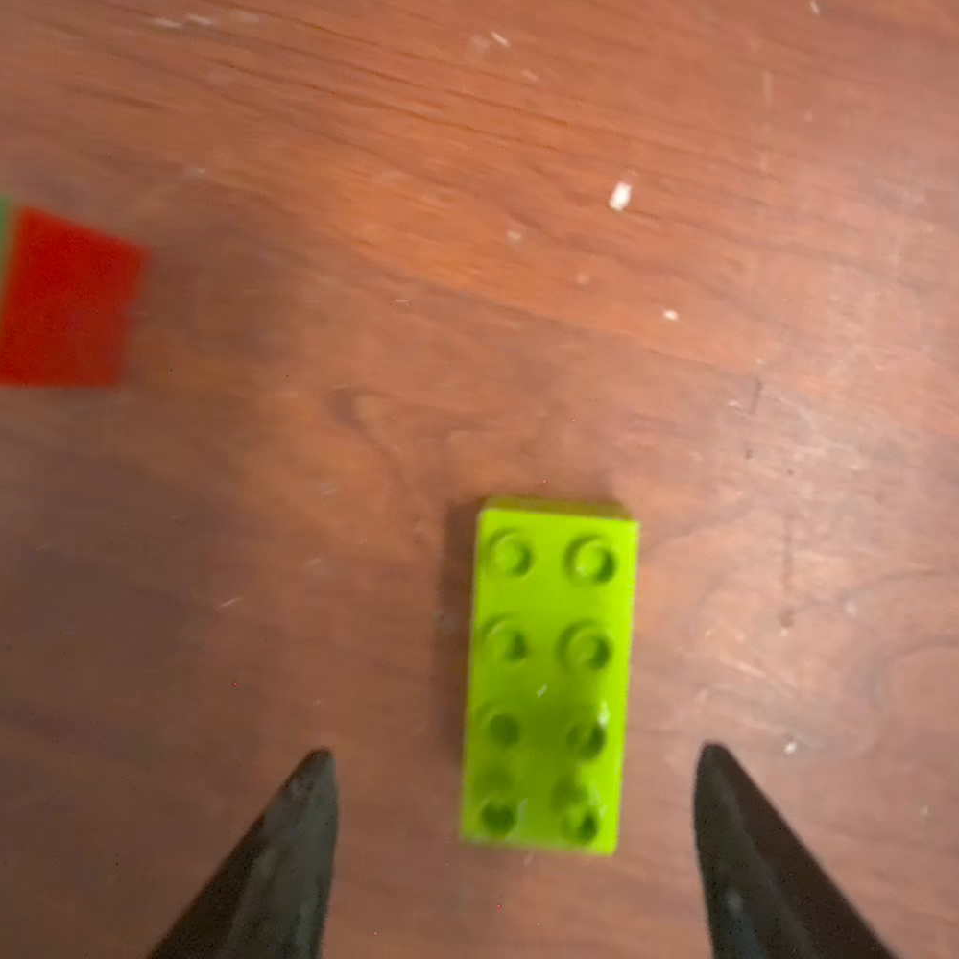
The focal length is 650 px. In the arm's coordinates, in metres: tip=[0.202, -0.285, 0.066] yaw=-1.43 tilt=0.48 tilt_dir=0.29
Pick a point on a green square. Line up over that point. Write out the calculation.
Green square: at (558, 553)
Spot straight below the gripper: (535, 679)
Error right in the picture ≈ 0.005 m
Error up in the picture ≈ 0.022 m
Picture right, in the arm's axes = (cos(yaw), sin(yaw)) = (cos(-1.43), sin(-1.43)) = (0.140, -0.990)
Picture up, in the arm's axes = (-sin(yaw), cos(yaw)) = (0.990, 0.140)
Move = error right × picture right + error up × picture up = 0.005 × (0.140, -0.990) + 0.022 × (0.990, 0.140) = (0.022, -0.002) m
Target = tip + move = (0.202, -0.285) + (0.022, -0.002) = (0.224, -0.287) m
Distance to move = √(0.022² + (-0.002)²) = 0.022 m
Already lined up (within 0.02 m)? 0.022 ≥ 0.02, so no
